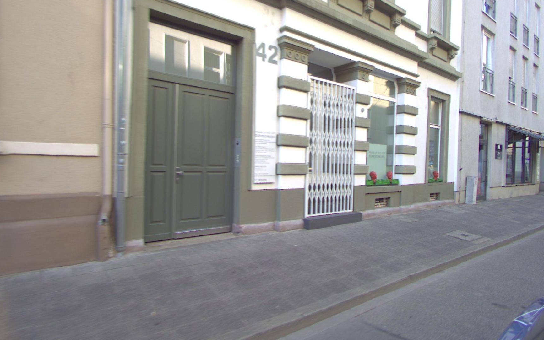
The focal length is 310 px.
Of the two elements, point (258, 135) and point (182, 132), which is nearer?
point (182, 132)

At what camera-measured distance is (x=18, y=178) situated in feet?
12.1

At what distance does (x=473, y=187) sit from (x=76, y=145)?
11888 millimetres

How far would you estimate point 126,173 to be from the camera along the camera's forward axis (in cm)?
437

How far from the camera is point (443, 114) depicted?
10.2 metres

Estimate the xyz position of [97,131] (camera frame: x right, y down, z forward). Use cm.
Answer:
(-233, -50, 417)

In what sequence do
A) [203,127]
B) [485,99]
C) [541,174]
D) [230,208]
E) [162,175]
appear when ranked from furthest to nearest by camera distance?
[541,174], [485,99], [230,208], [203,127], [162,175]

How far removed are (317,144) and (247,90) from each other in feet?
6.15

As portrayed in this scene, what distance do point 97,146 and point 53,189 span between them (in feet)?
2.36

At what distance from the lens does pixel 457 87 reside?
10504 mm

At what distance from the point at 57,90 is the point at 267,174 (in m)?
3.36

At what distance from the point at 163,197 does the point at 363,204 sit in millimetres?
4648

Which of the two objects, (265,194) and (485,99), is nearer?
(265,194)

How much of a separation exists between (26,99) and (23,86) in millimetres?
148

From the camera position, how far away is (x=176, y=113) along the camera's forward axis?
16.2ft

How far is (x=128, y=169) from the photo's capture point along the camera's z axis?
4392 mm

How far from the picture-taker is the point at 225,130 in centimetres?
552

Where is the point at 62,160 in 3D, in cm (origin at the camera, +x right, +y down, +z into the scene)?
(-265, -12, 395)

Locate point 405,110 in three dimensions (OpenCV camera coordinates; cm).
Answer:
(361, -154, 837)

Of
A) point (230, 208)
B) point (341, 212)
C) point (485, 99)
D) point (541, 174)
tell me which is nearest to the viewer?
point (230, 208)

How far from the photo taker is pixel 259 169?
18.6 ft

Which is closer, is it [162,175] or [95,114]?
[95,114]

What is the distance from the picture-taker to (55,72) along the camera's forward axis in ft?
12.6
